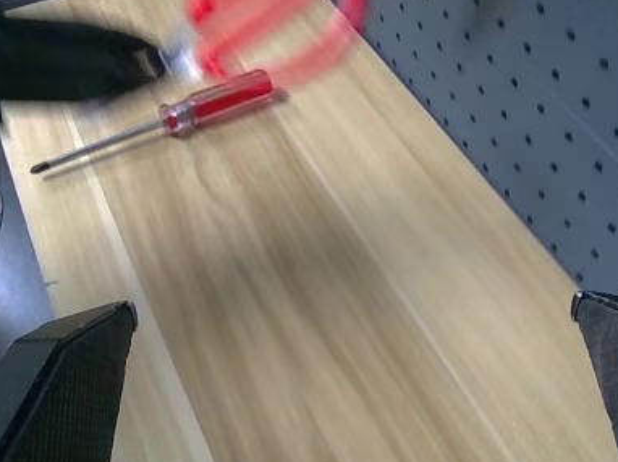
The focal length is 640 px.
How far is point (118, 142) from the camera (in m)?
0.463
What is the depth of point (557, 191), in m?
0.366
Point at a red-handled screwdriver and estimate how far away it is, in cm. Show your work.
Pixel: (246, 91)
Edge pixels: (35, 174), (270, 82)
Apparent span = √((270 − 35)² + (174 − 82)²) = 252 px
Physical span ≈ 18.3 cm
Distance from the camera = focal length × physical span ÷ apparent span = 640 × 18.3 ÷ 252 = 46.5 cm
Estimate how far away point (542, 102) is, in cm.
34.9
